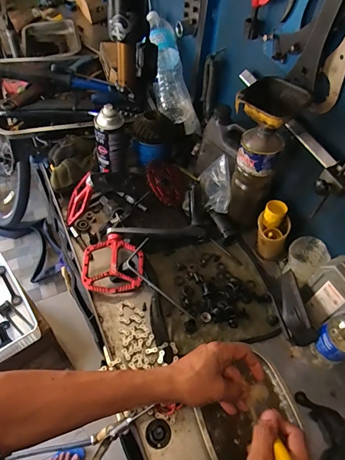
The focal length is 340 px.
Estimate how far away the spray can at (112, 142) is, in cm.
76.0
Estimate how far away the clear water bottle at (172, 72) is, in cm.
89.5
